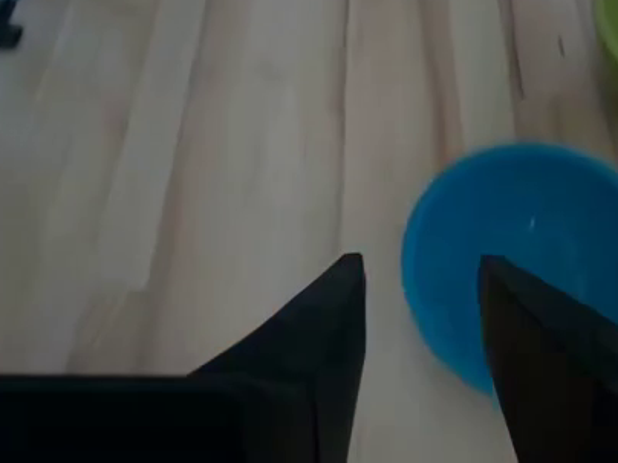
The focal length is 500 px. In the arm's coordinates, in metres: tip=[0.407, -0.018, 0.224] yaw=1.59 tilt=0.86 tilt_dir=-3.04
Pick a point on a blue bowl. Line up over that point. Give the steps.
Blue bowl: pixel (531, 203)
Spot straight below the gripper: (421, 393)
Offset right in the image ≈ 0.076 m
Offset up in the image ≈ 0.114 m
Image right, in the arm's axes = (cos(yaw), sin(yaw)) = (cos(1.59), sin(1.59)) = (-0.019, 1.000)
Image up, in the arm's axes = (-sin(yaw), cos(yaw)) = (-1.000, -0.019)
Move = offset right * image right + offset up * image up = 0.076 * (-0.019, 1.000) + 0.114 * (-1.000, -0.019) = (-0.115, 0.074) m
New position = tip + move = (0.407, -0.018) + (-0.115, 0.074) = (0.292, 0.056) m
Length of the move = sqrt((-0.115)^2 + 0.074^2) = 0.137 m
Lined up to begin with (within 0.02 m)? 0.137 >= 0.02, so no
